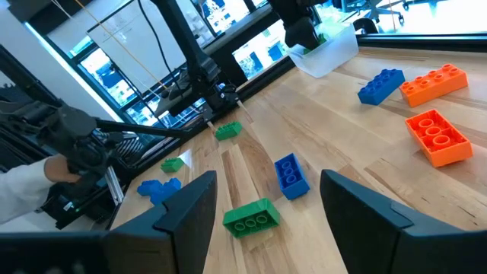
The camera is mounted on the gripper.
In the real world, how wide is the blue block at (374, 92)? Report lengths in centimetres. I'd say 3.5 cm.
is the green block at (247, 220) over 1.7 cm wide yes
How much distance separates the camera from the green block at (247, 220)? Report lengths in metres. 0.301 m.
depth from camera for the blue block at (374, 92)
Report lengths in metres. 0.372 m or so.
